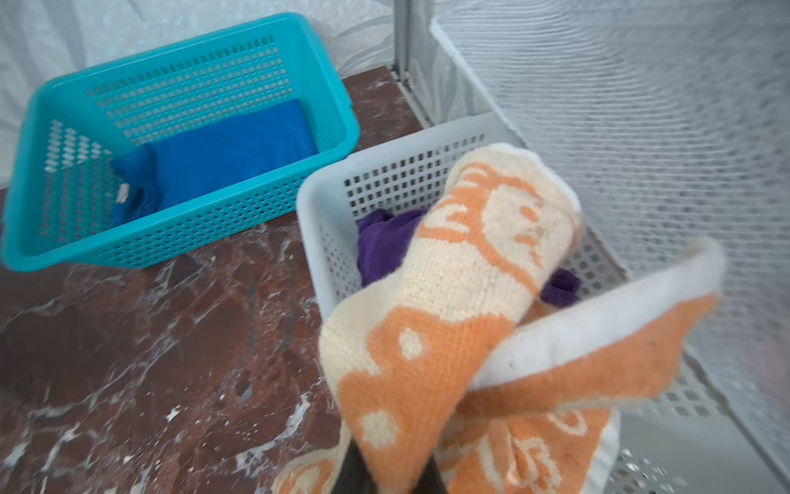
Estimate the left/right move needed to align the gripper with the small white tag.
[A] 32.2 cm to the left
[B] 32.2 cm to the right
[A]
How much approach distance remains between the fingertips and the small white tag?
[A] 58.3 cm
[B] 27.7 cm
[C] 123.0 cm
[B]
